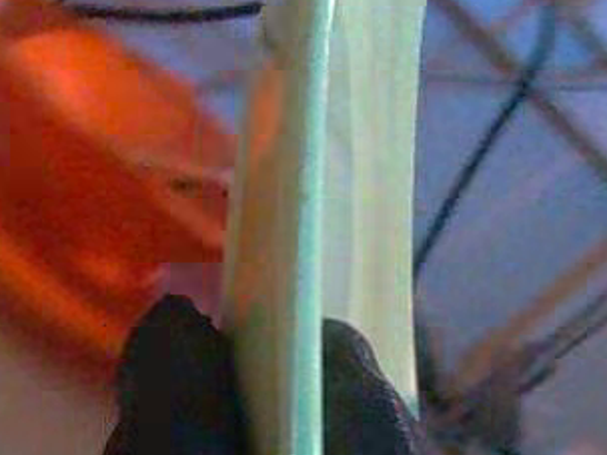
Of pixel (89, 77) and pixel (295, 449), which sits deeper in the scene?
Pixel (89, 77).
Compute the depth of pixel (377, 373) in camera coordinates.
~7.4 centimeters.
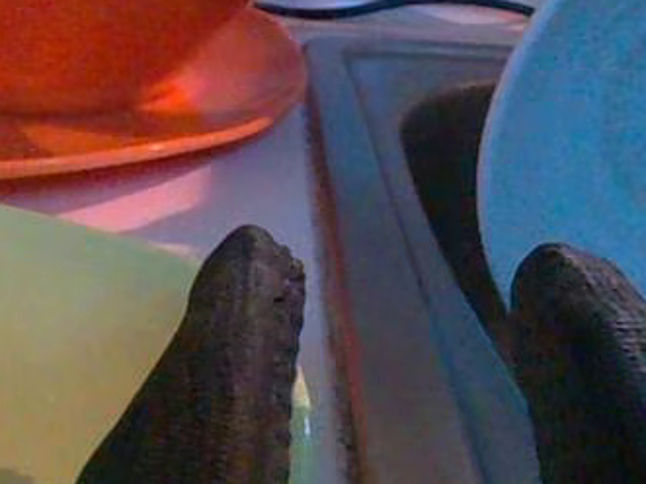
Of pixel (590, 393) and pixel (629, 139), which sits deeper in the scene?
Pixel (629, 139).
Compute the depth of pixel (379, 186) in camera coordinates.
~25.3 centimeters.
